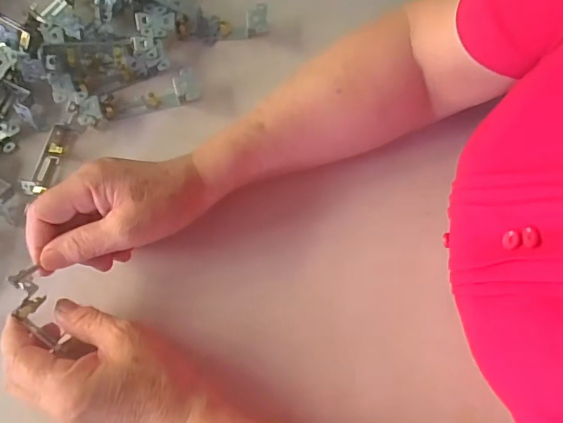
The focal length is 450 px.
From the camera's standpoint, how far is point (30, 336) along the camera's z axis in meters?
0.321

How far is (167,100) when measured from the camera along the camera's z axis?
16.68 inches

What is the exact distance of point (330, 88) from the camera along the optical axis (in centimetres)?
36.2

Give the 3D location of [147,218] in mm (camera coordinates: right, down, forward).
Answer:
(-95, 5, 322)

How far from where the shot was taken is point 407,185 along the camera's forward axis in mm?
416

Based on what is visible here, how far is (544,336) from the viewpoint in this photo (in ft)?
0.802

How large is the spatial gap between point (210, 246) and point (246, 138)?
10.3 centimetres

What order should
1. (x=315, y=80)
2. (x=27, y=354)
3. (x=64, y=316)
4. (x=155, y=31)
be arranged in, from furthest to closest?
(x=155, y=31) → (x=315, y=80) → (x=64, y=316) → (x=27, y=354)

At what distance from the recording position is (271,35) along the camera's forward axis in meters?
0.451

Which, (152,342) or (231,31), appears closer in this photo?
(152,342)

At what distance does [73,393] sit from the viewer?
28.7cm

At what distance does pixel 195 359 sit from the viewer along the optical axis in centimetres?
36.8

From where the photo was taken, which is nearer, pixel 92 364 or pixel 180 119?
pixel 92 364

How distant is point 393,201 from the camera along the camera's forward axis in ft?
1.360

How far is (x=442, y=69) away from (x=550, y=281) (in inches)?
7.48

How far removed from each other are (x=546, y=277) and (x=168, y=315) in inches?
10.87

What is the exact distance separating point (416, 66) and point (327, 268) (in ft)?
0.604

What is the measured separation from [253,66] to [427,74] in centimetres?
16.6

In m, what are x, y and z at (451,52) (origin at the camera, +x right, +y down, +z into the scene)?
(0.133, -0.125, 0.355)

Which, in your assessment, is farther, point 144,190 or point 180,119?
point 180,119

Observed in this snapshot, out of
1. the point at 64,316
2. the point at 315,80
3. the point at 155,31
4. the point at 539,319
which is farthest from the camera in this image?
the point at 155,31

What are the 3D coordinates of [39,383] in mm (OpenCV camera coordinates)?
(-155, 109, 289)

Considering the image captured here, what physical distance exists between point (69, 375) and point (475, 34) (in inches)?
13.75
